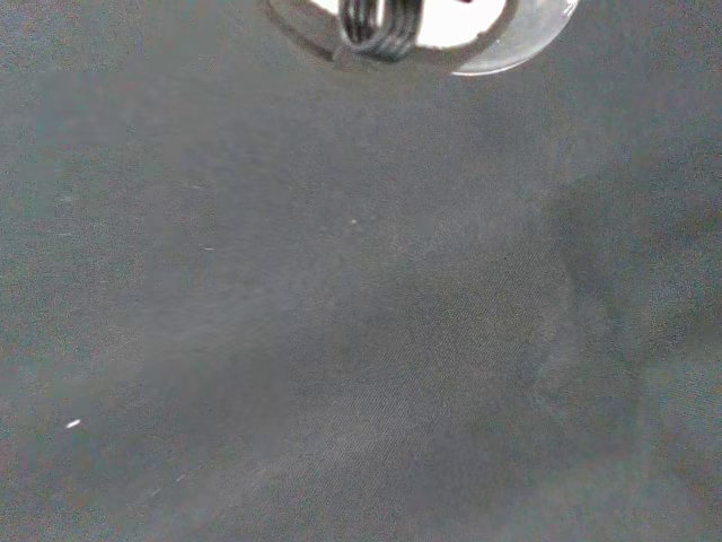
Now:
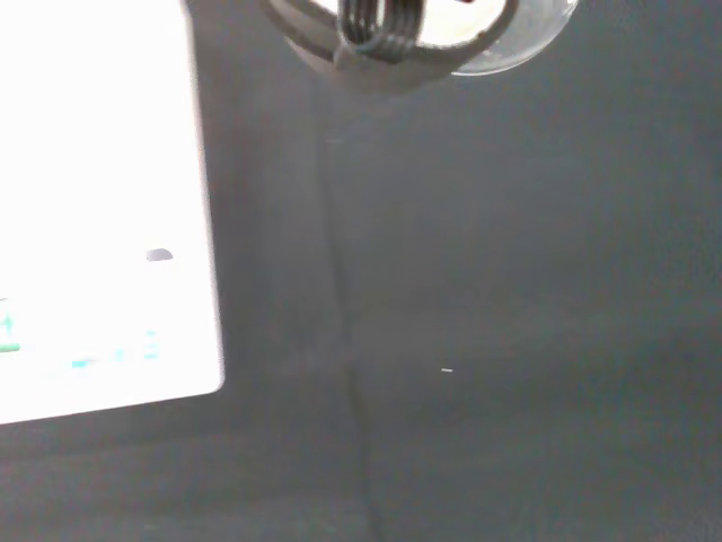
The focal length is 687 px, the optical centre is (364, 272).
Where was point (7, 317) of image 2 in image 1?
out of view
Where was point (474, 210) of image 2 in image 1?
[95, 158]
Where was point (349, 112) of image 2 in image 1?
out of view
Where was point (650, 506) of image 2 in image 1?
[408, 526]
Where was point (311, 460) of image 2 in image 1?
out of view
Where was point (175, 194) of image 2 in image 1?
out of view
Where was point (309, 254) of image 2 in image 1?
out of view
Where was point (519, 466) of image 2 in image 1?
[213, 525]
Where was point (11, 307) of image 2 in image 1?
out of view
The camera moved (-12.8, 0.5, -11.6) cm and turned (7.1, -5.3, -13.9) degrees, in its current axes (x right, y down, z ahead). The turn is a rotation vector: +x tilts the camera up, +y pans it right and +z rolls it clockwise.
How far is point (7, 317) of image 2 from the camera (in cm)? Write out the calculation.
Match in image 1: out of view, so can't triangulate
Estimated depth ≈ 31.8 cm
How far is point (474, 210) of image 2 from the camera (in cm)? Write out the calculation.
Match in image 1: (95, 158)
Lens distortion: small
With the camera's turn undone = (95, 158) rotated by (-7.1, 5.3, 13.9) degrees = (193, 195)
Disparity in x = 193 − 474 = -281 px
Pixels from centre = 193 − 364 = -171 px
Depth = (focal length × move right − pixels from centre × move ahead) ÷ disparity = (687 × (-12.8) − (-171) × (-11.6)) ÷ (-281) = (-8793.6 − 1983.6) ÷ (-281) = -10777.2 ÷ (-281) = 38.4 cm
